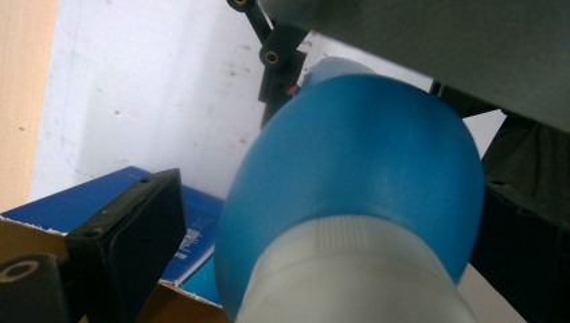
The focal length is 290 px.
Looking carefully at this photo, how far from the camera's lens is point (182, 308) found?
0.304m

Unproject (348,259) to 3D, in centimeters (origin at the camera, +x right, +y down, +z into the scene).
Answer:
(0.9, 1.3, 4.0)

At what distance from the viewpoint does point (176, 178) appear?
0.309 feet

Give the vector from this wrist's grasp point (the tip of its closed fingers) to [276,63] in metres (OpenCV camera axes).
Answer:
(-0.013, -0.046, 0.001)

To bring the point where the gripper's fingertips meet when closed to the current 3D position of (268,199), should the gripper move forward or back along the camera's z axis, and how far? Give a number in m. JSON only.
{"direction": "back", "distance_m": 0.055}

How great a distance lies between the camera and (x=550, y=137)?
1.383 feet

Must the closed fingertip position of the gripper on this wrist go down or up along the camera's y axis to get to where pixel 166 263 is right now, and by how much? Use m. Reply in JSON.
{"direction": "down", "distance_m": 0.023}

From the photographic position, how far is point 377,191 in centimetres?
5.3

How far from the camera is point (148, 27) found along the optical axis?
321mm

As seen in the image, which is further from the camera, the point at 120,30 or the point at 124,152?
the point at 124,152

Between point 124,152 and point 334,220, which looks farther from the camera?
point 124,152

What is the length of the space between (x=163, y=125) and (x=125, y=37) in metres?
0.105

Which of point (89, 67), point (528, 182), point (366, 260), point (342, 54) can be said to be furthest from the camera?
point (528, 182)

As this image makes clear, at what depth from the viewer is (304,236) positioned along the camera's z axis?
0.154 feet

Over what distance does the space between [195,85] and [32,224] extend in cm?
19.7

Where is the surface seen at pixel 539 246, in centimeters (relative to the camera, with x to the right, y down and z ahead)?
(5.8, 1.9, 6.6)

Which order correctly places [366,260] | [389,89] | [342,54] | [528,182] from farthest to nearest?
[528,182]
[342,54]
[389,89]
[366,260]

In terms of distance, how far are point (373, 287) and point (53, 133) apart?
0.445 metres

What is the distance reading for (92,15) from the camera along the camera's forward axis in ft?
1.060

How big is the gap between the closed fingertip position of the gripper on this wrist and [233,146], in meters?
0.244

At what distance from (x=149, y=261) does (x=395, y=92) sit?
76 mm

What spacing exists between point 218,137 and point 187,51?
0.332 feet

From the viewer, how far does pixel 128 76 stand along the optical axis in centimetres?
33.6

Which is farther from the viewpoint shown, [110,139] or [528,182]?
[528,182]

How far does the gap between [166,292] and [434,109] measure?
0.336 m

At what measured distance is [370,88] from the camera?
6.5 centimetres

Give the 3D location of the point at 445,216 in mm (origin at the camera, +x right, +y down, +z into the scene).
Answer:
(31, 11, 57)
